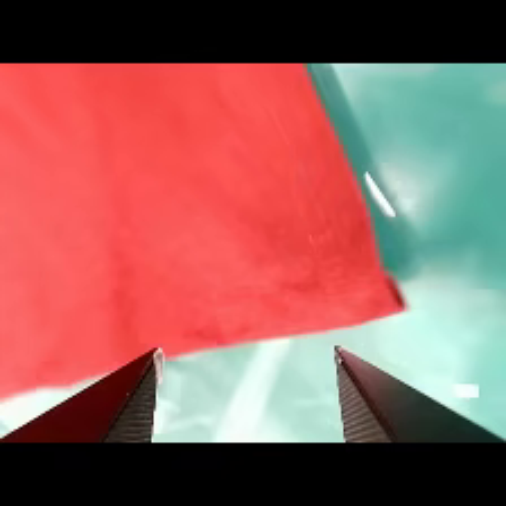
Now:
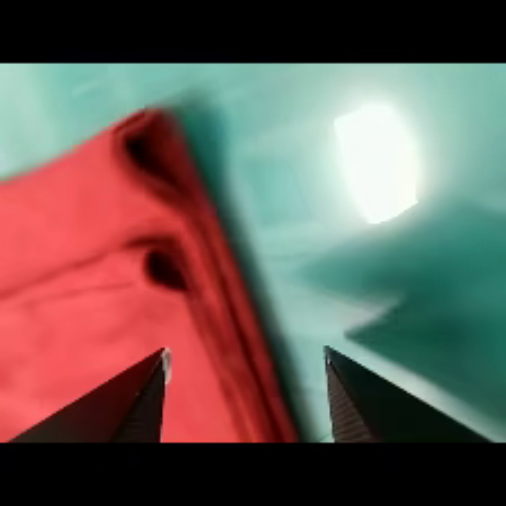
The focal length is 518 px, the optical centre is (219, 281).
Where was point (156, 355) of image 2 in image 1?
on the gripper
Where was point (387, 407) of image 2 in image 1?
on the gripper
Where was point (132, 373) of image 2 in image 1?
on the gripper
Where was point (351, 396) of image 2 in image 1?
on the gripper
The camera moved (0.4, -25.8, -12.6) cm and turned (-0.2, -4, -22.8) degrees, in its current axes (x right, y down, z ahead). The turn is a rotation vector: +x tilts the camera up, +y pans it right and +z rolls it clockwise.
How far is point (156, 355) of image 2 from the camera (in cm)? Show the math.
Same point in image 1: it moves with the camera, so can't triangulate
Depth by eye ≈ 15.9 cm
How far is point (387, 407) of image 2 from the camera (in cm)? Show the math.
Same point in image 1: it moves with the camera, so can't triangulate
Depth by eye ≈ 12.1 cm
